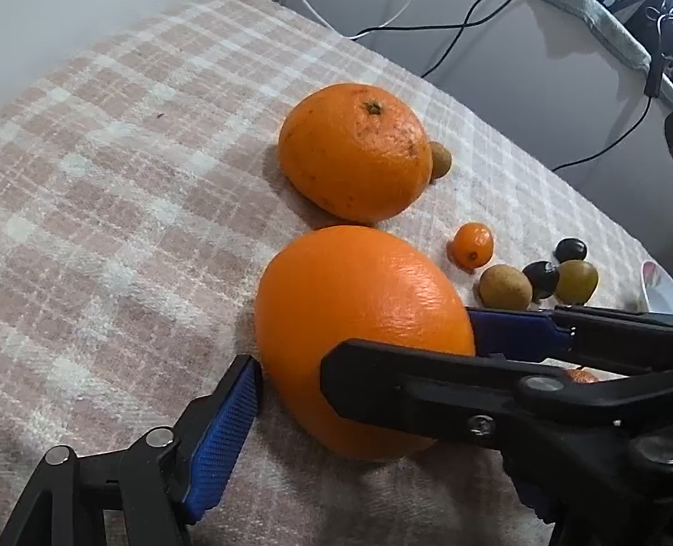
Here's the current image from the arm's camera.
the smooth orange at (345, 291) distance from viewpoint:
10.1 cm
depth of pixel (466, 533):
11.8 cm
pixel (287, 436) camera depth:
11.8 cm
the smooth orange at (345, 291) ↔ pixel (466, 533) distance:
10.9 cm
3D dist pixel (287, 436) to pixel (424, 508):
5.8 cm
